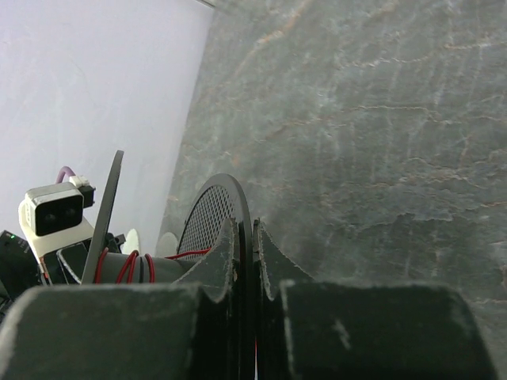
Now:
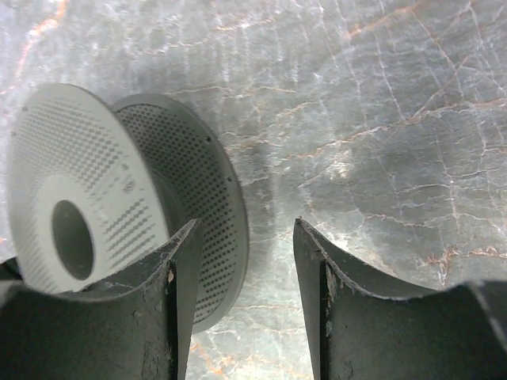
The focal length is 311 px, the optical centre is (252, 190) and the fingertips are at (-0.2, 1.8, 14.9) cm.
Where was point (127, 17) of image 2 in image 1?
[347, 31]
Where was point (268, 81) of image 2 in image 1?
[495, 110]
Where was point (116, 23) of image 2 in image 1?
[334, 36]
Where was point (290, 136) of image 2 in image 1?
[503, 180]
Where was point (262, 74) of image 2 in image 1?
[488, 102]
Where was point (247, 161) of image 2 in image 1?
[430, 195]
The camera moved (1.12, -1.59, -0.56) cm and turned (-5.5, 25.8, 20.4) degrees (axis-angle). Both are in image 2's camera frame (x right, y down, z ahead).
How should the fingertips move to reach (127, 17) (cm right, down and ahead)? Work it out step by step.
In image 1: (347, 31)
Lens distortion: small
Without the rotation = (347, 31) rotated by (5.5, -25.8, -20.4) degrees = (137, -9)
Shift in y = -9 - 17 = -26 px
Pixels from centre = -9 - 190 = -199 px
Depth = (focal length × move down - pixels from centre × move ahead) / shift = (311 × (-1.59) - (-199) × (-0.56)) / (-26) = (-494.49 - 111.44) / (-26) = -605.93 / (-26) = 23.3 cm
Right of the camera = (x - centre x) × depth / focal length = (127 - 252) × 23.3 / 311 = -9.4 cm
Down from the camera = (y - centre y) × depth / focal length = (17 - 190) × 23.3 / 311 = -13.0 cm
From the fingertips = (right, down, depth) - fingertips = (-9.4, -13.0, 23.3) - (-0.2, 1.8, 14.9) = (-9.2, -14.8, 8.4) cm
Would the fingertips close on that exact spot? no
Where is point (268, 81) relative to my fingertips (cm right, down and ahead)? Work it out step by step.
In image 1: (495, 110)
Lens distortion: small
Without the rotation = (495, 110) rotated by (5.5, -25.8, -20.4) degrees = (287, 49)
Shift in y = 49 - 81 = -32 px
Pixels from centre = 49 - 190 = -141 px
Depth = (focal length × move down - pixels from centre × move ahead) / shift = (311 × (-1.59) - (-141) × (-0.56)) / (-32) = (-494.49 - 78.96) / (-32) = -573.45 / (-32) = 17.9 cm
Right of the camera = (x - centre x) × depth / focal length = (268 - 252) × 17.9 / 311 = 0.9 cm
Down from the camera = (y - centre y) × depth / focal length = (81 - 190) × 17.9 / 311 = -6.3 cm
From the fingertips = (right, down, depth) - fingertips = (0.9, -6.3, 17.9) - (-0.2, 1.8, 14.9) = (1.1, -8.1, 3.0) cm
Would the fingertips close on that exact spot? no
